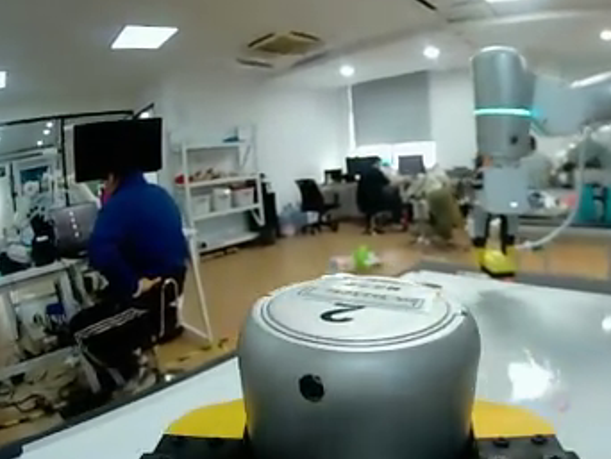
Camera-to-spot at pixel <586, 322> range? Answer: About 0.48 metres
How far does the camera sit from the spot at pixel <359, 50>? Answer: About 4.45 metres
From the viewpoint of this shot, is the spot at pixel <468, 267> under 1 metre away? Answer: Yes
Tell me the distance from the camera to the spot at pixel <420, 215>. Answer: About 4.47 metres
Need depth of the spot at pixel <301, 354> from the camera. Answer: About 0.07 metres
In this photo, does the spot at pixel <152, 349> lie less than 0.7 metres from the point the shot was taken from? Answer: No
